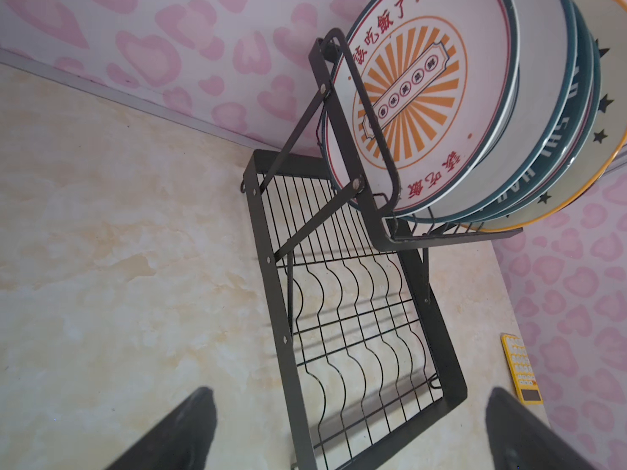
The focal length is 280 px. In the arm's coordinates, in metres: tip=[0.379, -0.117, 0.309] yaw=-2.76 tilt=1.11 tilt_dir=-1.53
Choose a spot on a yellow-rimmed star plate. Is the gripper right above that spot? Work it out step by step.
Yellow-rimmed star plate: pixel (611, 76)
Going straight down, the gripper lands at: (192, 420)
Offset right in the picture ≈ 0.192 m
Offset up in the picture ≈ 0.216 m
Picture right, in the arm's axes = (cos(yaw), sin(yaw)) = (cos(-2.76), sin(-2.76)) = (-0.928, -0.372)
Picture up, in the arm's axes = (-sin(yaw), cos(yaw)) = (0.372, -0.928)
Move = offset right · picture right + offset up · picture up = 0.192 · (-0.928, -0.372) + 0.216 · (0.372, -0.928) = (-0.098, -0.272) m
Goal = tip + move = (0.379, -0.117) + (-0.098, -0.272) = (0.281, -0.389) m
Distance to move = √((-0.098)² + (-0.272)²) = 0.289 m
Lined up (within 0.02 m)? 0.289 ≥ 0.02, so no
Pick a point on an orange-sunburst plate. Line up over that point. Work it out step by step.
Orange-sunburst plate: pixel (414, 99)
Going straight down, the gripper lands at: (192, 420)
Offset right in the picture ≈ 0.066 m
Offset up in the picture ≈ 0.205 m
Picture right, in the arm's axes = (cos(yaw), sin(yaw)) = (cos(-2.76), sin(-2.76)) = (-0.928, -0.372)
Picture up, in the arm's axes = (-sin(yaw), cos(yaw)) = (0.372, -0.928)
Move = offset right · picture right + offset up · picture up = 0.066 · (-0.928, -0.372) + 0.205 · (0.372, -0.928) = (0.015, -0.215) m
Goal = tip + move = (0.379, -0.117) + (0.015, -0.215) = (0.394, -0.332) m
Distance to move = √(0.015² + (-0.215)²) = 0.216 m
Already lined up (within 0.02 m)? 0.216 ≥ 0.02, so no
